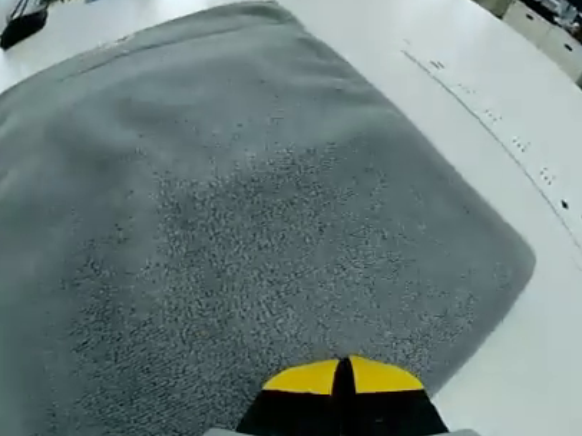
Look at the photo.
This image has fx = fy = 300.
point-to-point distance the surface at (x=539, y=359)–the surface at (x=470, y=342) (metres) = 0.064
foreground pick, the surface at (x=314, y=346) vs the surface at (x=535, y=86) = surface at (x=314, y=346)
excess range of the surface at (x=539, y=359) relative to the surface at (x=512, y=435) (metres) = 0.023
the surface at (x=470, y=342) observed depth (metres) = 0.119
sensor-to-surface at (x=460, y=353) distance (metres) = 0.117
